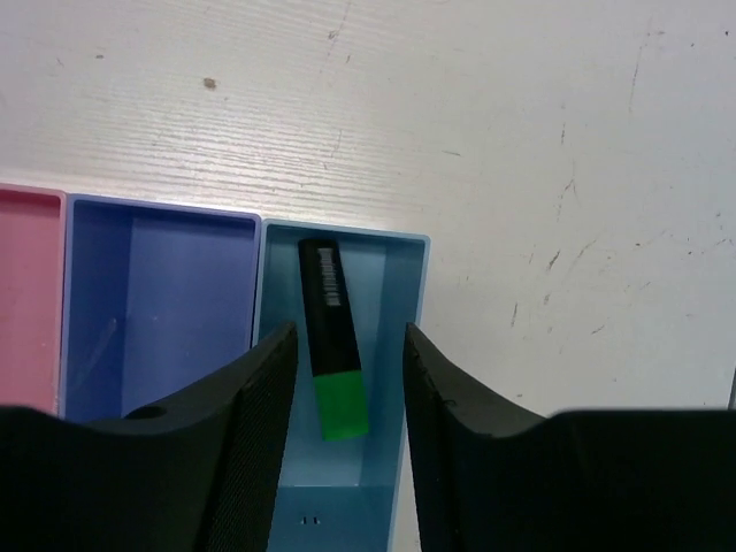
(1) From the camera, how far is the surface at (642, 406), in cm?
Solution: It's roughly 31.9 centimeters from the lens.
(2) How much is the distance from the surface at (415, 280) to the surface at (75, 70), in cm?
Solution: Around 20.3 centimeters, point to point.
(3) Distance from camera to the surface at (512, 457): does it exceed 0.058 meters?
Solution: No
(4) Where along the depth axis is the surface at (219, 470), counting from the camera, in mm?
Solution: The camera is 72 millimeters from the surface at (219, 470).
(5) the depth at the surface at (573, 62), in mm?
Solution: The depth is 277 millimeters.
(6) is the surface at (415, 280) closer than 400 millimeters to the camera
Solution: Yes
